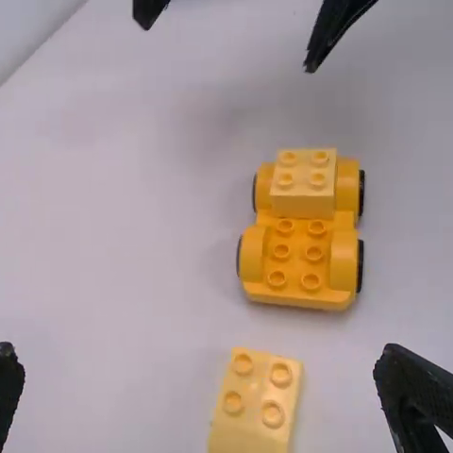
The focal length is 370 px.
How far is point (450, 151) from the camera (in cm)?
22.5
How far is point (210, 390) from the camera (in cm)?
18.0
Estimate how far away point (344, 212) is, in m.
0.194
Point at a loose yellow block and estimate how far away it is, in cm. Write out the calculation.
Position in the image: (254, 401)
Edge pixels: (218, 399), (296, 411)
Span in the image = √((296 - 218)² + (411 - 399)²) = 79 px
True span ≈ 3.1 cm
Distance = focal length · true span / span in the image = 370 · 3.1 / 79 = 14.5 cm
